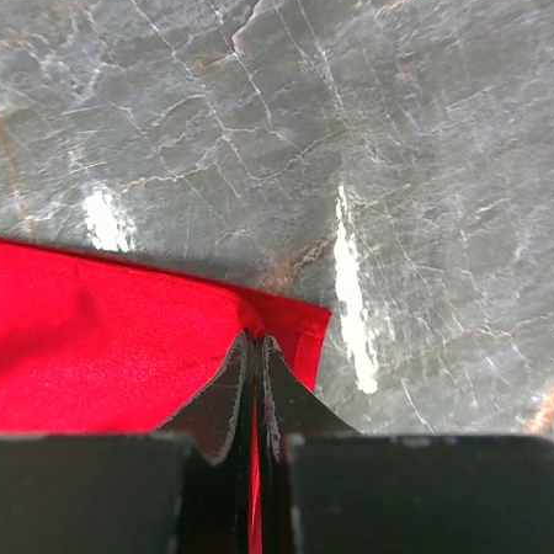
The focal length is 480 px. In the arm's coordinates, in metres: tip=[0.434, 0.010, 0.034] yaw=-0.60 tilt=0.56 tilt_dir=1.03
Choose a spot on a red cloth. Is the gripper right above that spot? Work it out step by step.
Red cloth: pixel (0, 336)
Spot straight below the gripper: (258, 324)
Offset right in the picture ≈ -0.089 m
Offset up in the picture ≈ -0.004 m
Picture right, in the arm's axes = (cos(yaw), sin(yaw)) = (cos(-0.60), sin(-0.60)) = (0.825, -0.565)
Picture up, in the arm's axes = (-sin(yaw), cos(yaw)) = (0.565, 0.825)
Move = offset right · picture right + offset up · picture up = -0.089 · (0.825, -0.565) + (-0.004) · (0.565, 0.825) = (-0.076, 0.047) m
New position = tip + move = (0.434, 0.010) + (-0.076, 0.047) = (0.358, 0.057) m
Distance to move = √((-0.076)² + 0.047²) = 0.089 m
Lined up (within 0.02 m)? 0.089 ≥ 0.02, so no
